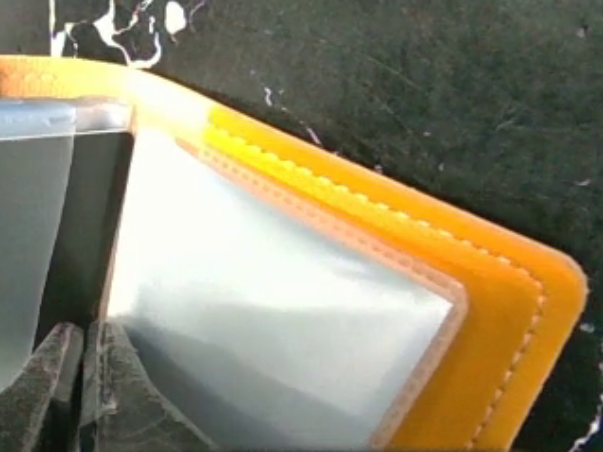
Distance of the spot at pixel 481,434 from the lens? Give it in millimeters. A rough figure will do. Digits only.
106
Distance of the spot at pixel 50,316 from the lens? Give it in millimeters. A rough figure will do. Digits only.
132
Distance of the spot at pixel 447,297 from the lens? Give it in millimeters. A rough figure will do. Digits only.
102
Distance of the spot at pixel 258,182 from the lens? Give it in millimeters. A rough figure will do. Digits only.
115
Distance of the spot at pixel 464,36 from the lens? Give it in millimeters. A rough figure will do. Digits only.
115
